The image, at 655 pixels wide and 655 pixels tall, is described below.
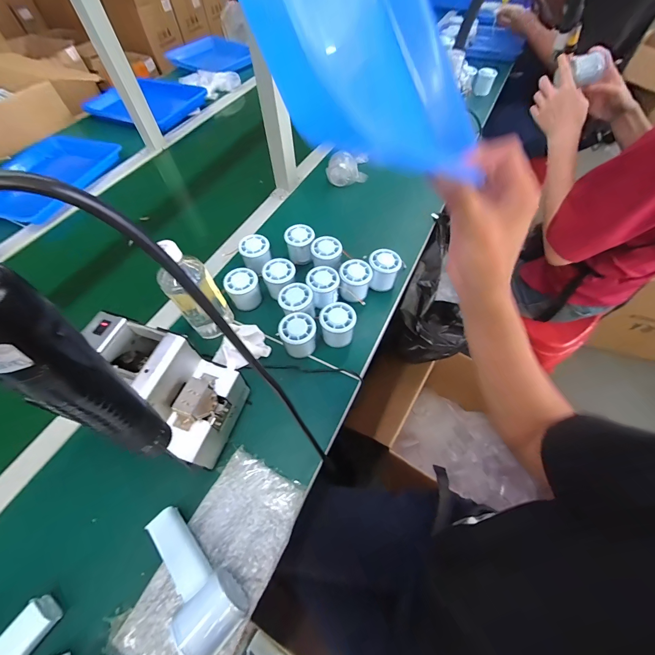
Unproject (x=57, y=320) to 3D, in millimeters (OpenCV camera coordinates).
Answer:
(-136, -4, 151)

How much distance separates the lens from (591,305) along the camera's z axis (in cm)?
73.4

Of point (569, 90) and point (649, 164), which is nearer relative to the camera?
point (649, 164)

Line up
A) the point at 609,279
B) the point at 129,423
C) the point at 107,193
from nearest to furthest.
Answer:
the point at 129,423 < the point at 609,279 < the point at 107,193

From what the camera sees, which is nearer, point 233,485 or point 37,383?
point 37,383

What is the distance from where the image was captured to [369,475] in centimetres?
106.4

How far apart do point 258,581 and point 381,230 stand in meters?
0.657

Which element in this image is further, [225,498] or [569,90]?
[569,90]

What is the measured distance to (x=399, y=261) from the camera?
53.5 centimetres

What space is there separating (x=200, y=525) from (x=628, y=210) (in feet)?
2.519

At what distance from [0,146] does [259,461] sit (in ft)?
3.763

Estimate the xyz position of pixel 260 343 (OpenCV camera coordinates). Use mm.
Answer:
(-114, 27, 508)

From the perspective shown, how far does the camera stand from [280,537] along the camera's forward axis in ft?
1.236

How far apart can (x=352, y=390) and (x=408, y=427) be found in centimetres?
73.7

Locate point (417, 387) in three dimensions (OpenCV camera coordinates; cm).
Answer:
(26.5, 17.7, 88.4)

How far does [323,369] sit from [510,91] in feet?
5.420

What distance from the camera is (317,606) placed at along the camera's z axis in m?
0.500

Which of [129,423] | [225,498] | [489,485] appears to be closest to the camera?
[129,423]

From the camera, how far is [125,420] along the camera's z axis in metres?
0.217

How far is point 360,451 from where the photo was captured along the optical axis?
1.087 m

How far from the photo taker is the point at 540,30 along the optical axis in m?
0.986

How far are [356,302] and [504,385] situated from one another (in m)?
0.278

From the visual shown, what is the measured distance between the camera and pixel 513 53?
1076mm
